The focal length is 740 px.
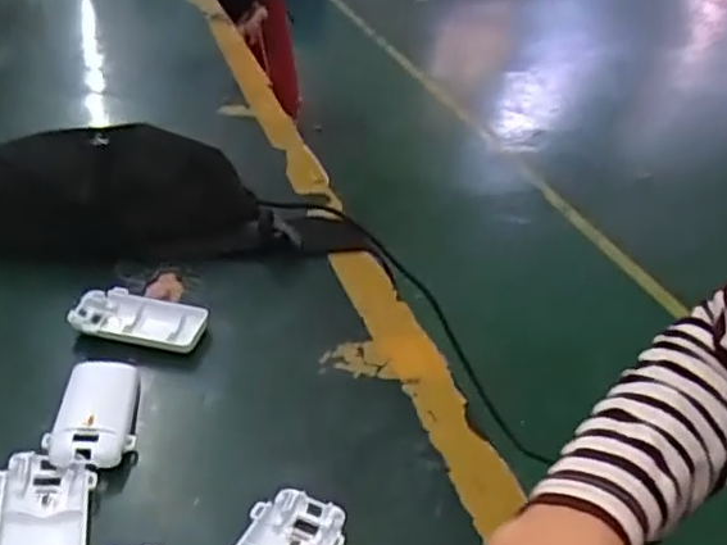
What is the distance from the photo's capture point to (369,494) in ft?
1.415

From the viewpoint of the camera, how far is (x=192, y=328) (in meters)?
0.550

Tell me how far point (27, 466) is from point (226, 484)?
4.49 inches

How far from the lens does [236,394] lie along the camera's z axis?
491mm

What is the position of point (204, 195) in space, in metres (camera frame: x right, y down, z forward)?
(-0.143, -0.068, 0.672)

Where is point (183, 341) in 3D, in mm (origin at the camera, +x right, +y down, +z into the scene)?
(-133, 52, 543)

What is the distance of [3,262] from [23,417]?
13.4cm

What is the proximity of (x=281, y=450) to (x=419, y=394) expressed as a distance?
106 millimetres

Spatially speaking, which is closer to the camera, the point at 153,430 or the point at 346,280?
the point at 153,430

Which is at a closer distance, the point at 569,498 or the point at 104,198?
the point at 569,498

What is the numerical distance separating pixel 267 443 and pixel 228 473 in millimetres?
32

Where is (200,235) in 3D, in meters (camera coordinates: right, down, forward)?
(-0.146, -0.032, 0.667)

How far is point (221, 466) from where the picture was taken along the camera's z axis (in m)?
0.446

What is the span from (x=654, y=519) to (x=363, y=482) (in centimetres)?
17.7

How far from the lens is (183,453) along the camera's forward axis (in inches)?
17.66

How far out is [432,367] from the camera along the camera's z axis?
0.529m

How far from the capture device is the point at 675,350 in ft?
1.263

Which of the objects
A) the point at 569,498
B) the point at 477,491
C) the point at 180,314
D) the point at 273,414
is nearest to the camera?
the point at 569,498

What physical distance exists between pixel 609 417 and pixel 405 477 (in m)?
0.137

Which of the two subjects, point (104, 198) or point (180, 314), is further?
point (104, 198)

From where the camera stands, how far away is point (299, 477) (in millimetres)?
439

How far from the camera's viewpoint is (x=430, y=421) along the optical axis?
1.590ft

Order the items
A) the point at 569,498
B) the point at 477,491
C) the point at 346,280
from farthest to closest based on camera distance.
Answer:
the point at 346,280 → the point at 477,491 → the point at 569,498
